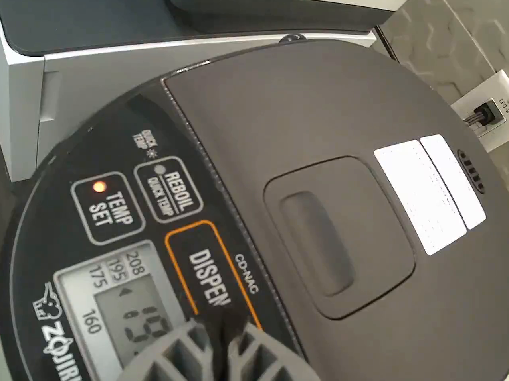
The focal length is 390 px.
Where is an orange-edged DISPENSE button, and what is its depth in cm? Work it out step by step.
Pixel: (197, 249)
Edge pixels: (186, 292), (237, 270)
Apparent size = sqrt((237 - 186)^2 + (292 - 270)^2) = 56 px
True size ≈ 1.9 cm
Distance from the camera = focal length * true size / apparent size = 390 * 1.9 / 56 = 13.2 cm
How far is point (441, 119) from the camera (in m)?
0.213
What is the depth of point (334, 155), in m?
0.164
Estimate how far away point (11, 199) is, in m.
0.425
